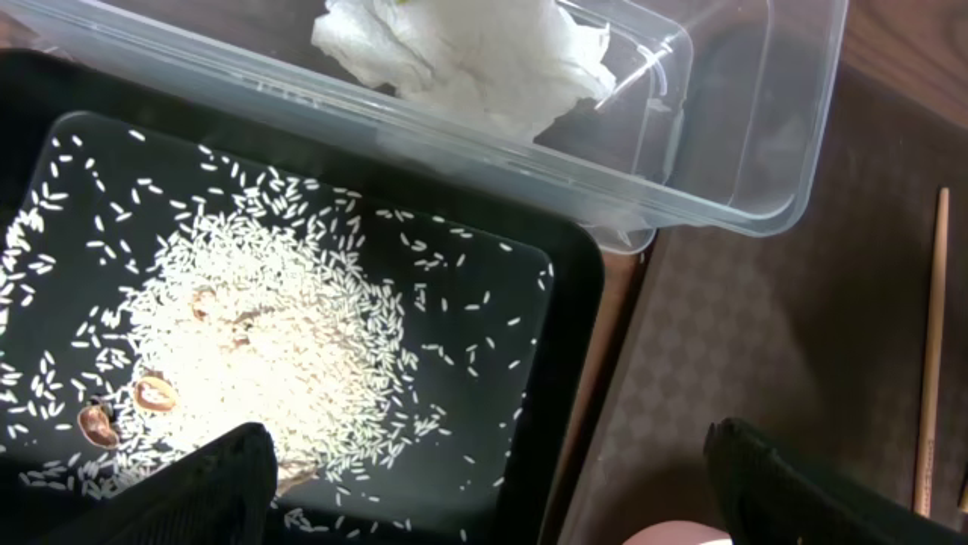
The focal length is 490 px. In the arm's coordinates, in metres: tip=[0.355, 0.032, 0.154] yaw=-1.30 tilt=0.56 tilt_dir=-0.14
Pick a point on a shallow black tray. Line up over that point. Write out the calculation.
Shallow black tray: pixel (52, 90)
Going straight down, the gripper lands at: (409, 355)
Gap right in the picture ≈ -0.153 m
Gap up in the picture ≈ 0.116 m
Picture right, in the arm's axes = (cos(yaw), sin(yaw)) = (cos(-1.30), sin(-1.30)) = (0.267, -0.964)
Picture up, in the arm's axes = (-sin(yaw), cos(yaw)) = (0.964, 0.267)
Move = gap right * picture right + gap up * picture up = -0.153 * (0.267, -0.964) + 0.116 * (0.964, 0.267) = (0.071, 0.178) m
Target = tip + move = (0.355, 0.032) + (0.071, 0.178) = (0.426, 0.210) m
Length of the move = sqrt(0.071^2 + 0.178^2) = 0.192 m
Lined up before moving (within 0.02 m)? 0.192 >= 0.02, so no
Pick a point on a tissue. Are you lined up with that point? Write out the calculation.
Tissue: pixel (492, 61)
Going straight down, the gripper lands at: (409, 355)
Gap right in the picture ≈ 0.034 m
Gap up in the picture ≈ 0.143 m
Picture right, in the arm's axes = (cos(yaw), sin(yaw)) = (cos(-1.30), sin(-1.30)) = (0.267, -0.964)
Picture up, in the arm's axes = (-sin(yaw), cos(yaw)) = (0.964, 0.267)
Move = gap right * picture right + gap up * picture up = 0.034 * (0.267, -0.964) + 0.143 * (0.964, 0.267) = (0.147, 0.005) m
Target = tip + move = (0.355, 0.032) + (0.147, 0.005) = (0.502, 0.037) m
Length of the move = sqrt(0.147^2 + 0.005^2) = 0.147 m
Lined up (within 0.02 m)? 0.147 >= 0.02, so no
